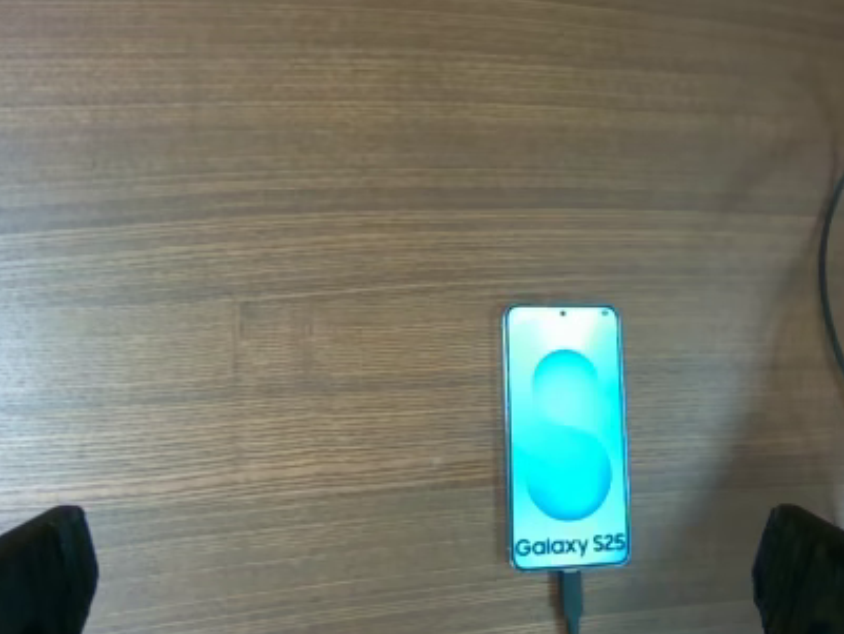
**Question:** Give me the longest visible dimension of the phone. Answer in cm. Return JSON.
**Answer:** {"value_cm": 14.4}

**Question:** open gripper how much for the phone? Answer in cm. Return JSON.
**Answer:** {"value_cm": 7.0}

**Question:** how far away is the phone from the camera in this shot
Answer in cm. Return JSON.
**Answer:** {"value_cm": 38.1}

